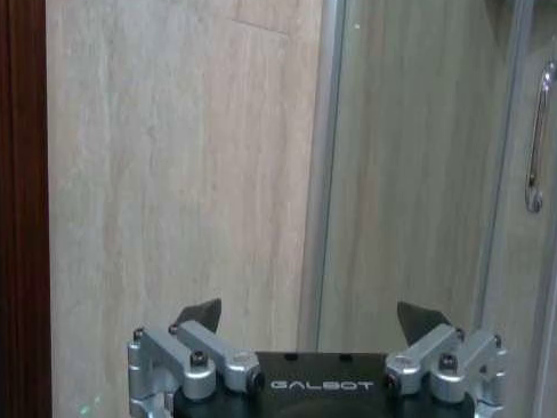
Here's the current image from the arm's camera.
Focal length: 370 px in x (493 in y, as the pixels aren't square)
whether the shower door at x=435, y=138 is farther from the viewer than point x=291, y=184 Nope
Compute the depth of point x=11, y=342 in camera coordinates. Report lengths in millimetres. 563
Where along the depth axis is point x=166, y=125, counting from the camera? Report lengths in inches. 25.4
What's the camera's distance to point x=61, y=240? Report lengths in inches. 23.1
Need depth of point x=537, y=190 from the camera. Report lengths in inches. 19.8
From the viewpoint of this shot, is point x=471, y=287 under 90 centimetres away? Yep
